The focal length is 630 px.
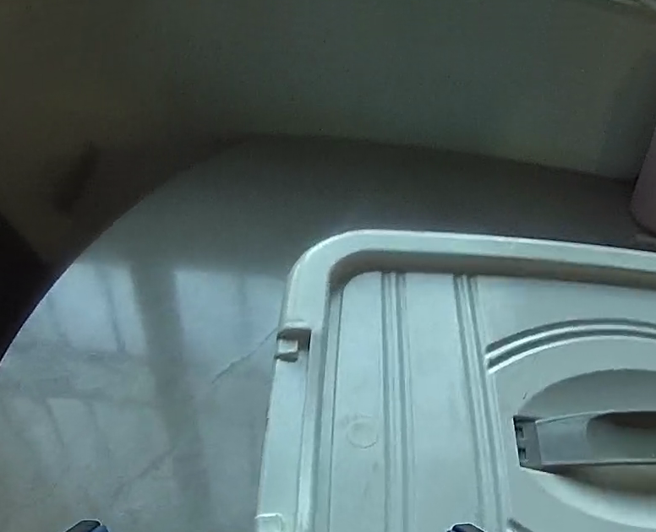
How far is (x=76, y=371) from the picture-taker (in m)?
0.396

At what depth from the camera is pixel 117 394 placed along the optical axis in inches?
15.05

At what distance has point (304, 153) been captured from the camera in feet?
2.125

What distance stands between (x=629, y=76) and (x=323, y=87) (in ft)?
1.160

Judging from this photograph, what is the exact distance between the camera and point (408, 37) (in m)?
0.668

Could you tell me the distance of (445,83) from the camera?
696 mm

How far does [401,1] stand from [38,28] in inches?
16.72

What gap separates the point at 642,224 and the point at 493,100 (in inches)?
8.48

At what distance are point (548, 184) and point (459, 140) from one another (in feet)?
0.397

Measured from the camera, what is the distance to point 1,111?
0.756 metres

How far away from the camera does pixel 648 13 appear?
0.605 metres

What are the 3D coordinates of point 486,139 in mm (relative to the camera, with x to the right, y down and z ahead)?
(187, -154, 731)

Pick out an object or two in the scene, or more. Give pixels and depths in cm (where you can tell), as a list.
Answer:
- grey table [155, 371]: 40.1 cm
- white lidded storage box [586, 439]
- grey recessed handle [645, 443]

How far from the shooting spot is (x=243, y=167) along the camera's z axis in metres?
0.611

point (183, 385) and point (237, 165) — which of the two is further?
point (237, 165)

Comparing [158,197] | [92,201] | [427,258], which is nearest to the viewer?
[427,258]

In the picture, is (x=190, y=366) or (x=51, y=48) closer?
(x=190, y=366)

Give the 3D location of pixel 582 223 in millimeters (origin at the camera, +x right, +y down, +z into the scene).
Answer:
(260, -52, 619)
